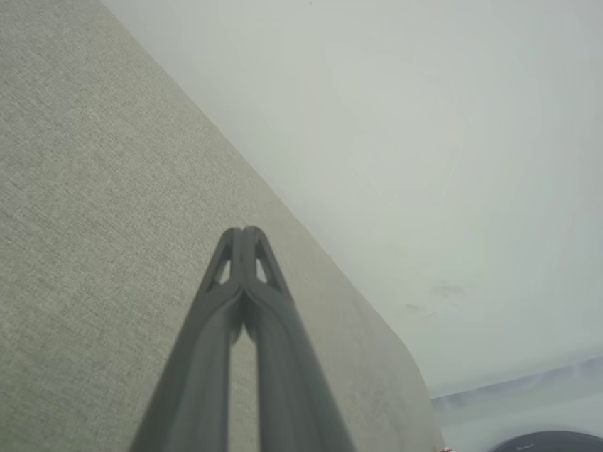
From the camera's point of view, is the white washing machine @ (584, 423) or the spot at pixel (261, 52) farther away? Answer in a sentence.
That's the white washing machine @ (584, 423).
The spot at pixel (582, 157) vs the spot at pixel (55, 370): how much deeper into the scene is the first? Roughly is fine. Tell me briefly.
Close to 522 mm.
Along the viewing direction, how far away is the spot at pixel (127, 263)? Roughly is fine. Tell me briefly.
200 mm from the camera.
Give me the range from the camera to the spot at pixel (265, 118). Roughly is fine. Answer in a sentence.
It's 596 mm away.
From the camera, how far is the spot at pixel (392, 152)? Roughly is fine. Answer in a sentence.
The depth is 648 mm.
Please determine how far apart the spot at pixel (582, 157) and the white washing machine @ (584, 423) are. Roughly is fine. Tell me briefly.
~762 mm
depth of the spot at pixel (454, 235)
Roughly is fine. Answer in a sentence.
The camera is 776 mm from the spot at pixel (454, 235).
